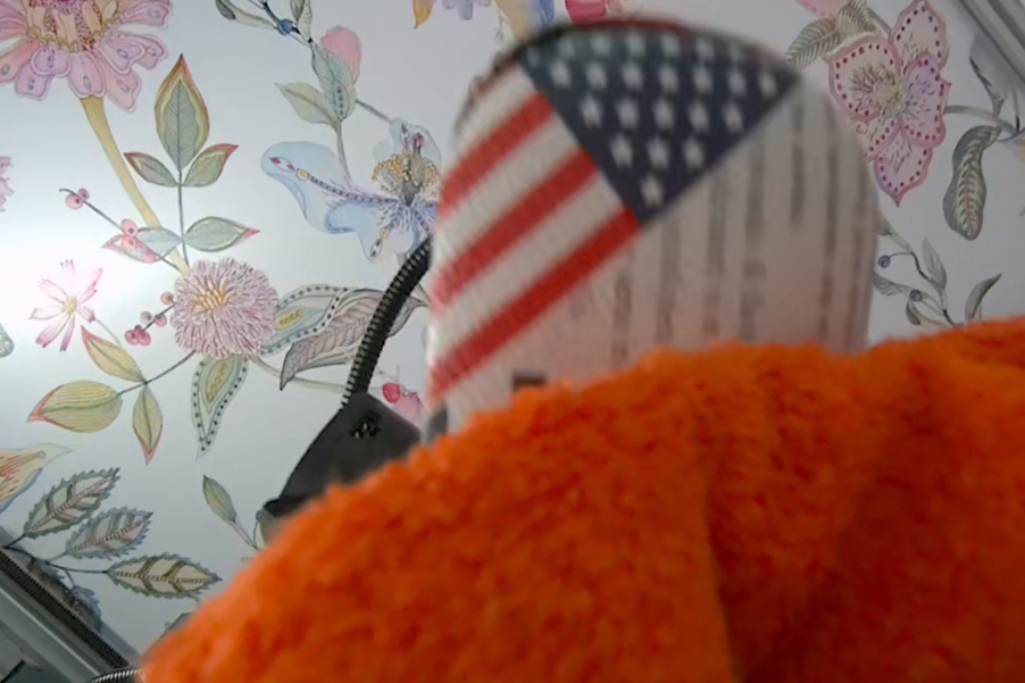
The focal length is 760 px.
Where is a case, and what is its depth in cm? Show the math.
Location: (647, 206)
Edges: (430, 246), (862, 154)
Size in pixels = √((862 − 430)² + (246 − 154)²) = 442 px
Physical size ≈ 5.4 cm
Distance from the camera = focal length × physical size / size in pixels = 760 × 5.4 / 442 = 9.3 cm
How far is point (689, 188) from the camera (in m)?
0.087
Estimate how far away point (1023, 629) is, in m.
0.069
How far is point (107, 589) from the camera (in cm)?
75.6
